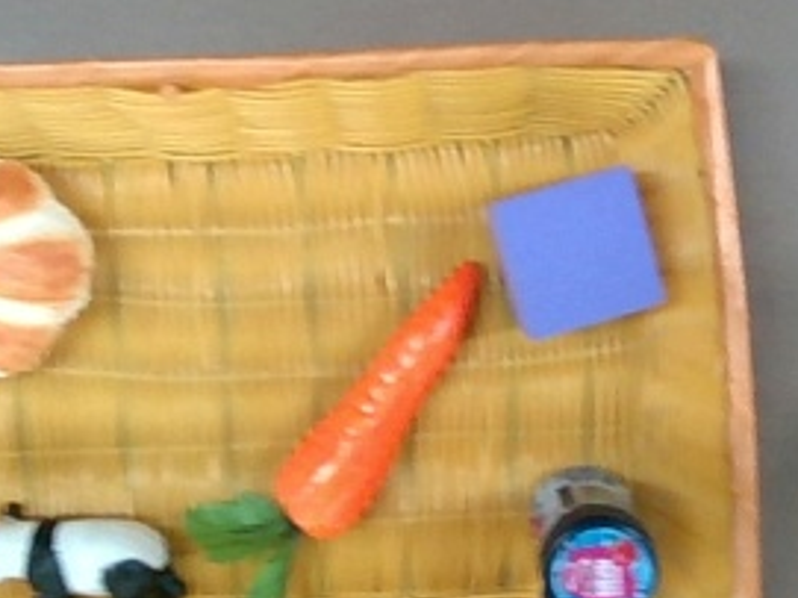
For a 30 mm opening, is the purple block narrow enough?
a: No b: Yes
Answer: a: No
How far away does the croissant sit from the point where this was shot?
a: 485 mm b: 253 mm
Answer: a: 485 mm
